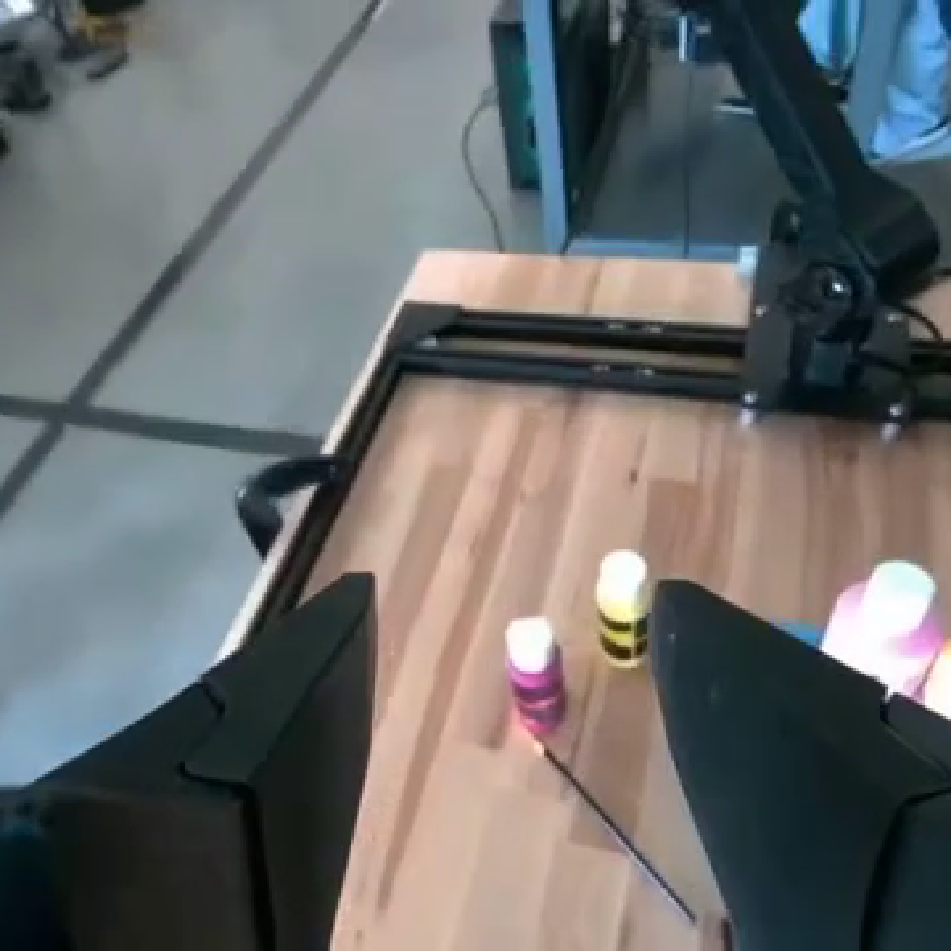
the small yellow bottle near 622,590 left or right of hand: right
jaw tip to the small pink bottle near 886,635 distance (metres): 0.368
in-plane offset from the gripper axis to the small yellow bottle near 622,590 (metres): right by 0.097 and down by 0.182
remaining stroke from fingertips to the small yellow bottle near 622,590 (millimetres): 367
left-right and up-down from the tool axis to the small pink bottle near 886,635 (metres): right by 0.203 and down by 0.154
